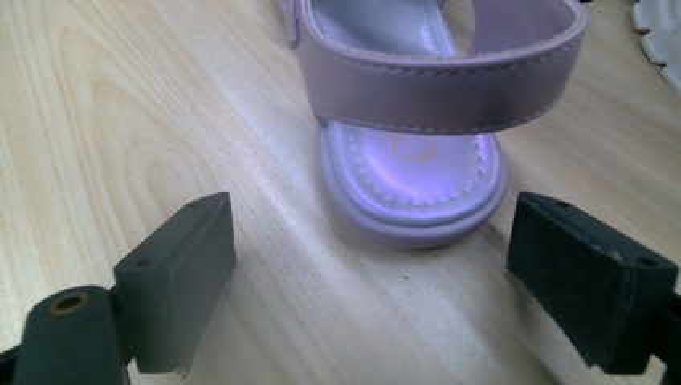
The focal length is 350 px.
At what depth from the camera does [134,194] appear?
0.12m

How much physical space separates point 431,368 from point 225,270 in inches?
2.30

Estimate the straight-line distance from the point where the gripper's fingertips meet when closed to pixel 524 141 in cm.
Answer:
6.2

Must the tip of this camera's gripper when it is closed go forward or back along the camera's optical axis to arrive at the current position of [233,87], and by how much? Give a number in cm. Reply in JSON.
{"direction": "forward", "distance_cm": 2.5}

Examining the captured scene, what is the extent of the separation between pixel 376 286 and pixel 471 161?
0.05m

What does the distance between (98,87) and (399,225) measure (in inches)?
5.17

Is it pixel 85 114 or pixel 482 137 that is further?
pixel 85 114

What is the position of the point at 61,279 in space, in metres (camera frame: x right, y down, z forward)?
(-0.081, 0.026, 0.101)

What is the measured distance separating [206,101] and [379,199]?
82 millimetres

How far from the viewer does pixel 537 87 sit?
0.206ft

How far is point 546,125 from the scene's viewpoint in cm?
12.5

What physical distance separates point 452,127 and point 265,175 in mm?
69

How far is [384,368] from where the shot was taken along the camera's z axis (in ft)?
0.29

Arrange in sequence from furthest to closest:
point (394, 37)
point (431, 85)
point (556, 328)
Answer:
point (394, 37) > point (556, 328) > point (431, 85)

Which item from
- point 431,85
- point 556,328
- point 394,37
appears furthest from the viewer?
point 394,37

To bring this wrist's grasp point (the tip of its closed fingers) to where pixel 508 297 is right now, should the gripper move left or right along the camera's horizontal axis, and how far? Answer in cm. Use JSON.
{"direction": "right", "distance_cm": 3.8}

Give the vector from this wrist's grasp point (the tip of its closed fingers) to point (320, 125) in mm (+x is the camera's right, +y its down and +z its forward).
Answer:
(-16, -29, 8)

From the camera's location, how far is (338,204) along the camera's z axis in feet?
0.33

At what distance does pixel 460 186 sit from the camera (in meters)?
0.10

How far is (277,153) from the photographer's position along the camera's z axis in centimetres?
12.2

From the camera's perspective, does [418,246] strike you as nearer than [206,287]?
No

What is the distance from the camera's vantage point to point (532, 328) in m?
0.09

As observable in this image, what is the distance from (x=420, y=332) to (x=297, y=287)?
0.04 metres

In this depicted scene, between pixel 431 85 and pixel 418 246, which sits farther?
pixel 418 246

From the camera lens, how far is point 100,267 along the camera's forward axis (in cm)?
10.3

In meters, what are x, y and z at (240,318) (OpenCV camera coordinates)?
(-0.027, 0.035, 0.096)

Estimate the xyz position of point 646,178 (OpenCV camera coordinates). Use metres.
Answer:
(0.101, -0.004, 0.114)
